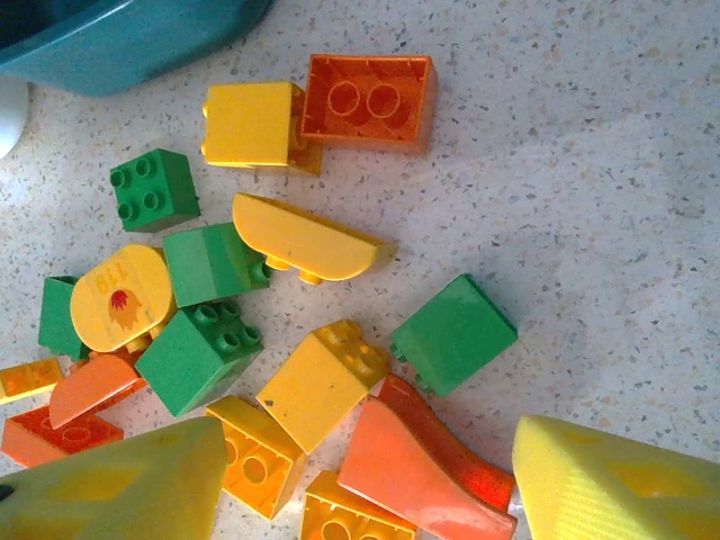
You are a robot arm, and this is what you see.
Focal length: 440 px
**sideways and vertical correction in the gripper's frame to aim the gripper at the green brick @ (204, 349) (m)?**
0.068 m left and 0.038 m down

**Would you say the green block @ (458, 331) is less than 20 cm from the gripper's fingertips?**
yes

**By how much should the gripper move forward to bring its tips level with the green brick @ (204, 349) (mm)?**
about 83 mm

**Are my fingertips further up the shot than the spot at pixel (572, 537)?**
yes

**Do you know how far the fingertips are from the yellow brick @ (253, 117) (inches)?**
about 5.2 in

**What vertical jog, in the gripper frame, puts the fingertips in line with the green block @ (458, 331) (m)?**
0.020 m down

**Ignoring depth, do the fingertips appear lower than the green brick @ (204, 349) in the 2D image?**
yes

